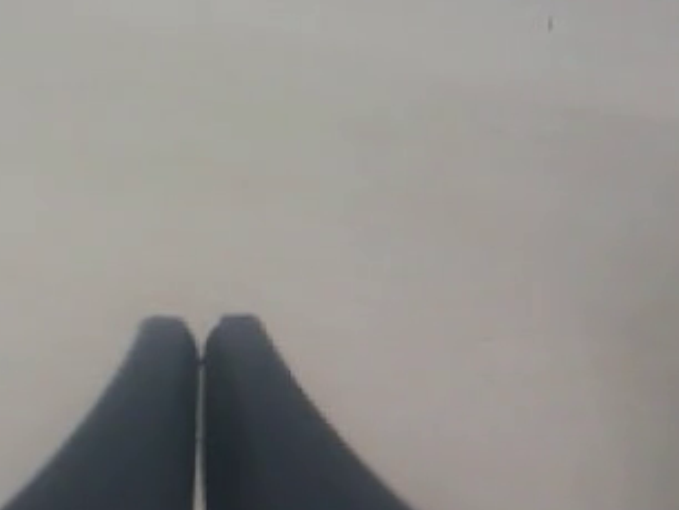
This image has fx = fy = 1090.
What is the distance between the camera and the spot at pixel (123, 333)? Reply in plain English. The spot at pixel (123, 333) sits 387 mm from the camera.
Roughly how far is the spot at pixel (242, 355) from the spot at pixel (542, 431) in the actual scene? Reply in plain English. The actual distance between the spot at pixel (242, 355) and the spot at pixel (542, 431) is close to 309 mm.
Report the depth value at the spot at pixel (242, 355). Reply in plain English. From the viewpoint of this photo, the spot at pixel (242, 355) is 107 mm away.
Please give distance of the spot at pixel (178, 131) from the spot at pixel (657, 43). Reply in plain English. The vector from the spot at pixel (178, 131) to the spot at pixel (657, 43) has a length of 324 mm.
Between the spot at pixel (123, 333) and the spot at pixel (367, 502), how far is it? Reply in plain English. Taking depth into account, the spot at pixel (367, 502) and the spot at pixel (123, 333) are 317 mm apart.
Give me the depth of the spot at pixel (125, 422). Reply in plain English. Seen from the camera, the spot at pixel (125, 422) lies at a depth of 90 mm.
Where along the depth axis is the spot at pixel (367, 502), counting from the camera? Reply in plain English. The depth at the spot at pixel (367, 502) is 80 mm.
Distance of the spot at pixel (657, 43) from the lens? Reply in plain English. The spot at pixel (657, 43) lies at roughly 670 mm from the camera.
